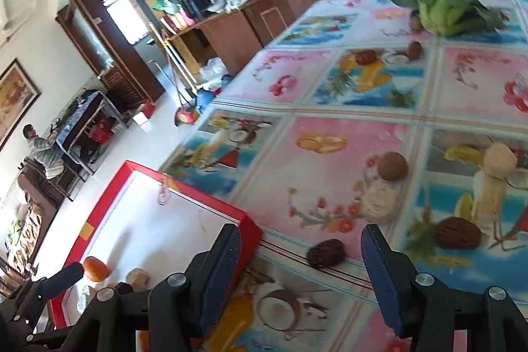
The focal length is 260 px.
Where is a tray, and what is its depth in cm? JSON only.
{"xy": [253, 234], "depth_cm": 18.5}
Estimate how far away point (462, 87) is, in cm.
21.7
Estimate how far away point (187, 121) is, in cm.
212.5
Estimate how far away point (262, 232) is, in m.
0.194
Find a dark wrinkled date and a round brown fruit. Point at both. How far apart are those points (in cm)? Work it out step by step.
Dark wrinkled date: pixel (326, 253), depth ≈ 15.9 cm
Round brown fruit: pixel (392, 165), depth ≈ 17.8 cm
Difference in the image plane ≈ 7.5 cm
Depth difference = 17.8 − 15.9 = 1.9 cm
Distance = √(difference in the image plane² + depth difference²) = √(7.5² + 1.9²) = 7.7 cm
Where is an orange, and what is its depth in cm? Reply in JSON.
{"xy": [94, 268], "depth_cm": 20.1}
